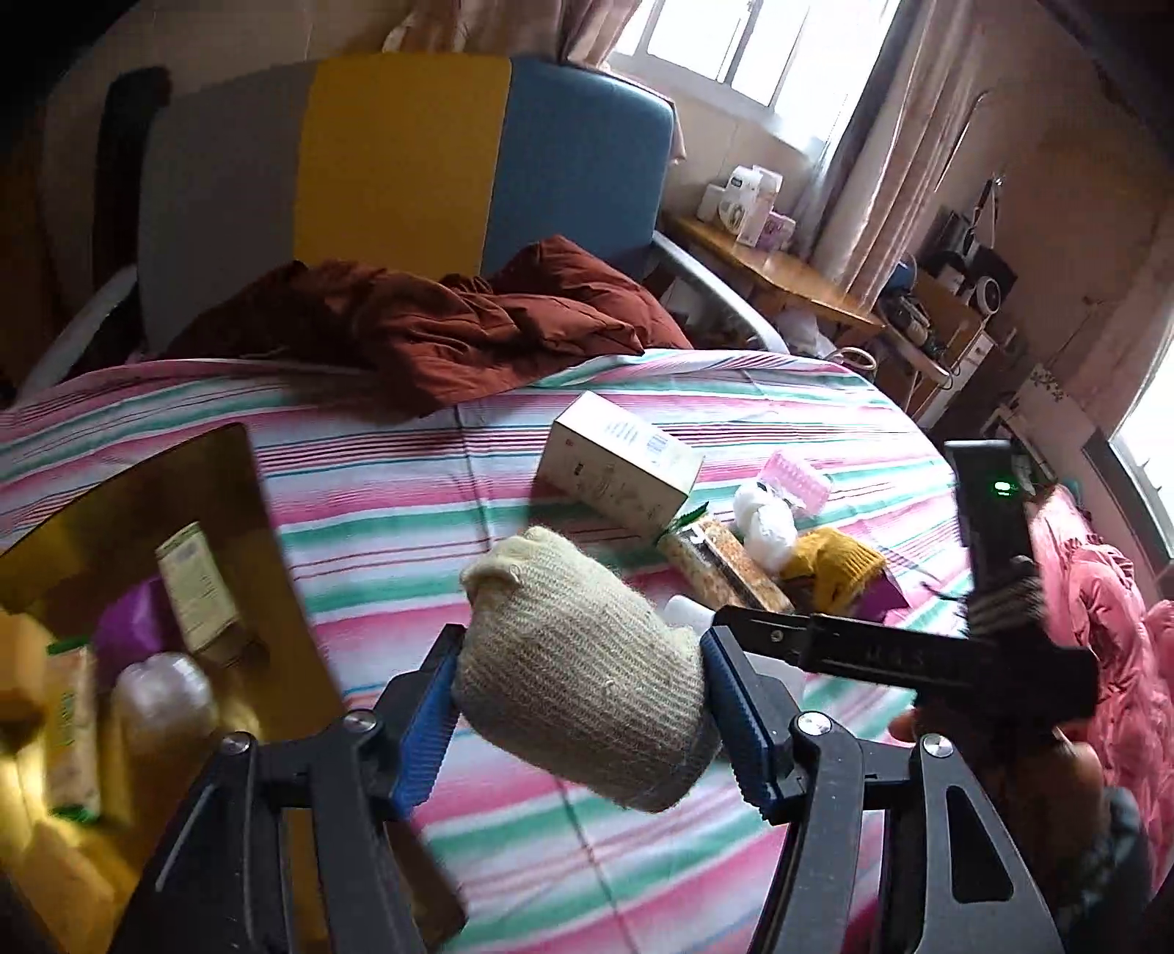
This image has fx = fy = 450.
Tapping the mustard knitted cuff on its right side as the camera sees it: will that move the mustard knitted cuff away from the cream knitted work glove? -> no
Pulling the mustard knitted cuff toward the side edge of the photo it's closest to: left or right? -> right
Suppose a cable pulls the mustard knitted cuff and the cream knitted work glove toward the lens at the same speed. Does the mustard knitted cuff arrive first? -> no
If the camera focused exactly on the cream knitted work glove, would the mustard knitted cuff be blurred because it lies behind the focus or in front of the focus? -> behind the focus
